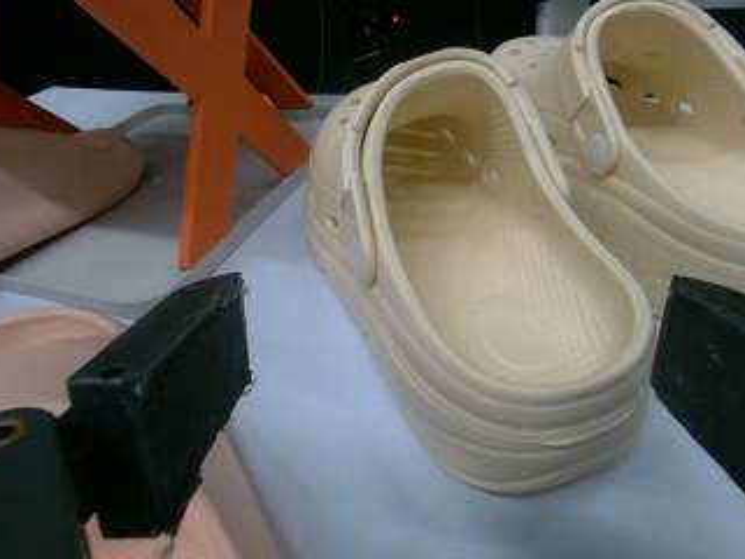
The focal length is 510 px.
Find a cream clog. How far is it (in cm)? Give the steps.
Pixel: (497, 306)
Opposite edges: (371, 86), (589, 471)
Span in the image = sqrt((589 - 371)^2 + (471 - 86)^2) = 442 px
Physical span ≈ 16.3 cm
Distance from the camera = focal length * physical span / span in the image = 510 * 16.3 / 442 = 18.8 cm
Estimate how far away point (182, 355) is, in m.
0.073
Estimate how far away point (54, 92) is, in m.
0.628
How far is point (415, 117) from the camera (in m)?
0.250
